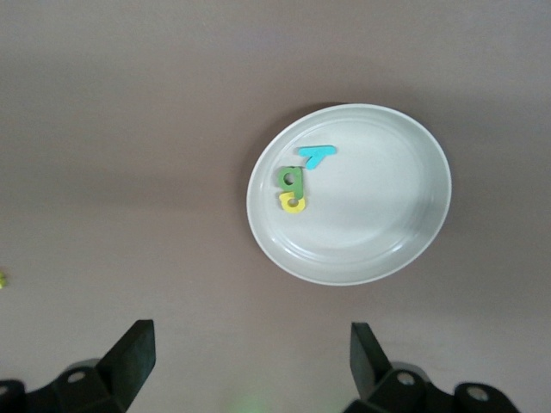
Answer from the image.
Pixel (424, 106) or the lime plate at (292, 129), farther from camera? I can't tell, because I don't see any lime plate.
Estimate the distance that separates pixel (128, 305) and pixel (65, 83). The distance separating pixel (128, 305) and pixel (65, 83) is roughly 27.4 cm.
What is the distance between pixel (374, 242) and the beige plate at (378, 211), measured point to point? The Euclidean distance from pixel (374, 242) to the beige plate at (378, 211) measures 3.9 cm.
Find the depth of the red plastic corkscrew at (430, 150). This image doesn't seem to have a red plastic corkscrew in it.
